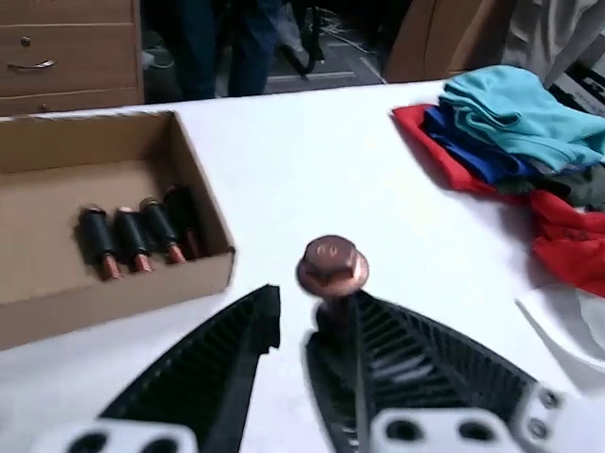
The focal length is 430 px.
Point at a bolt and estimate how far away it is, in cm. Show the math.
Pixel: (332, 264)
Edge pixels: (303, 254), (364, 285)
Span in pixels = √((364 - 303)² + (285 - 254)²) = 68 px
True span ≈ 2.1 cm
Distance = focal length × true span / span in pixels = 430 × 2.1 / 68 = 13.3 cm
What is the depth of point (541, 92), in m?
0.538
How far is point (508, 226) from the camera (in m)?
0.455
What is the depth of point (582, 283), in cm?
38.2
